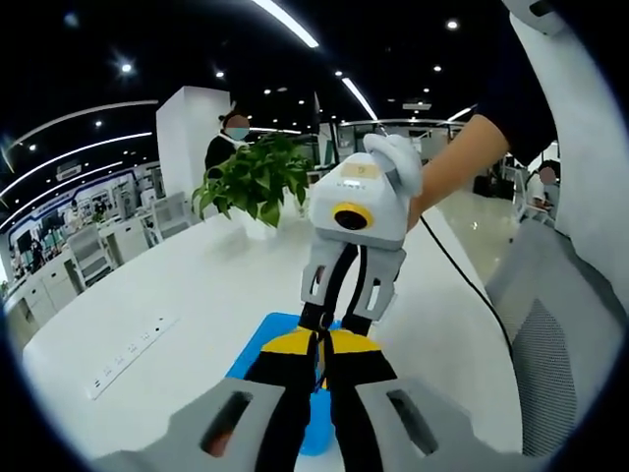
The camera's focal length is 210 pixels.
viewer distance to pixel <228, 332>: 29.5 cm.
direct distance pixel <228, 332>–pixel <349, 230>: 27.7 cm.
pixel <349, 230> z distance from camera: 15.6 cm.
farther target (pixel <415, 244>, pixel <354, 62>): Pixel <354, 62>.
depth at pixel <360, 128>: 534.0 cm.
far object pixel <371, 239> vs pixel <286, 347>: Pixel <371, 239>.
